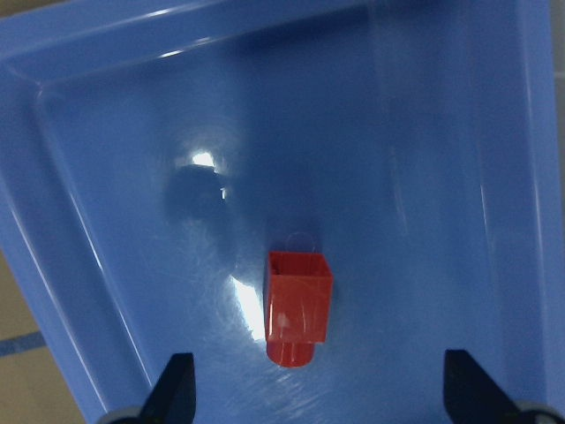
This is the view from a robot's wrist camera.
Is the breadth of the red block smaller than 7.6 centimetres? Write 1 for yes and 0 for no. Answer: 1
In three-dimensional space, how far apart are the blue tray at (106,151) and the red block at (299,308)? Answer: The distance of the blue tray from the red block is about 12.5 centimetres.
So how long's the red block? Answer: Based on the photo, the length of the red block is estimated at 6.2 centimetres.
